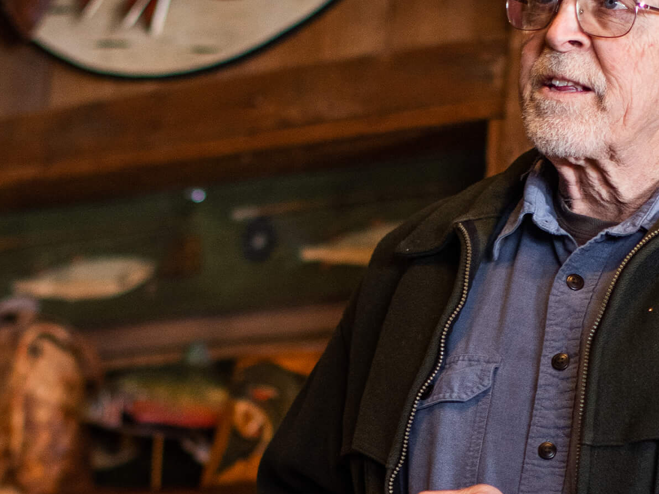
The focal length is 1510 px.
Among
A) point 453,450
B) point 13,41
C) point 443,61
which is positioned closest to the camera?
point 453,450

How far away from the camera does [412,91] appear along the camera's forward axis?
267 cm

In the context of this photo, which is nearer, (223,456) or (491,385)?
(491,385)

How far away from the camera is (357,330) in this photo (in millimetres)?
1784

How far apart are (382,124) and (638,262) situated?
4.05 feet

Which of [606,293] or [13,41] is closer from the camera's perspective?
[606,293]

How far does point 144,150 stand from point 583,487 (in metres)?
1.75

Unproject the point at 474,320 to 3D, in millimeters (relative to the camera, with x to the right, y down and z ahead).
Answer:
(156, 79, 1614)

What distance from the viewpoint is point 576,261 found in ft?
5.23

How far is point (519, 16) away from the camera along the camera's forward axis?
5.64 feet

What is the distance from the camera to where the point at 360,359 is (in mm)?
1751

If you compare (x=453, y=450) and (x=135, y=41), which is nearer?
(x=453, y=450)

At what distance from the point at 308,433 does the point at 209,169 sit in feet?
4.37

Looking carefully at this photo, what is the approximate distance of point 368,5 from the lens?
2.79 metres

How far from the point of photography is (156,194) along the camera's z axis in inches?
127

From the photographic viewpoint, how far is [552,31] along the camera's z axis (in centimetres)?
164

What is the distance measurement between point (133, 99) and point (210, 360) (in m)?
0.55

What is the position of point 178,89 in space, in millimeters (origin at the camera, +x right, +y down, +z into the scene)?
(-294, -308, 2998)

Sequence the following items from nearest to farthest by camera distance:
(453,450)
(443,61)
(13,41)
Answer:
(453,450) < (443,61) < (13,41)

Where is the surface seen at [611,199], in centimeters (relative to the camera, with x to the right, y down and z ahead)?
(31, -5, 167)

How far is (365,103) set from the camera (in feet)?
8.95

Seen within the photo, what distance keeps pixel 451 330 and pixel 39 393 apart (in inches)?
61.0

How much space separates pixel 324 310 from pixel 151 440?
472 mm
